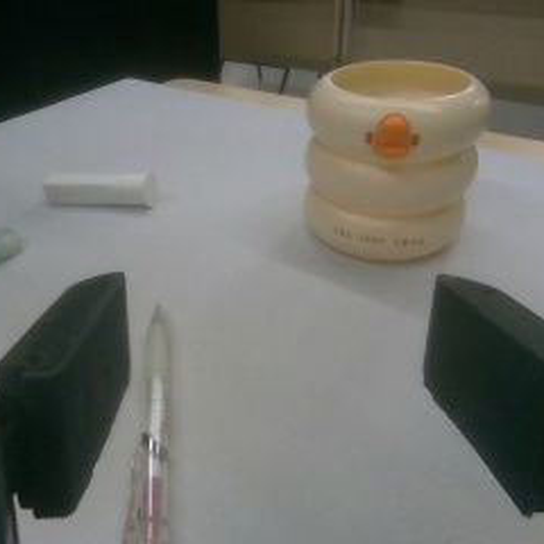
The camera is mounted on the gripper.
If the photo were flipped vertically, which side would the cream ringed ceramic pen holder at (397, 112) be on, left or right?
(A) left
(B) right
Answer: B
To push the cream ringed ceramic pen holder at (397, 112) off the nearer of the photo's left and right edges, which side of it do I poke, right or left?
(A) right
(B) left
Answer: B
